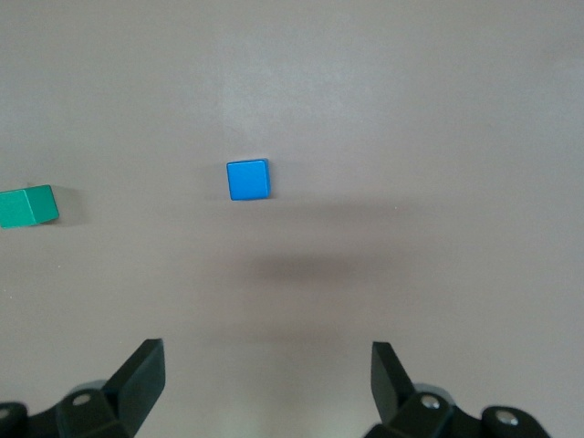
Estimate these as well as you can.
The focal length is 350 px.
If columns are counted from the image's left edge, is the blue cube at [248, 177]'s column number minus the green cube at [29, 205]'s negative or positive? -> positive
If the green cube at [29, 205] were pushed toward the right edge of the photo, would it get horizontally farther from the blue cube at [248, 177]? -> no
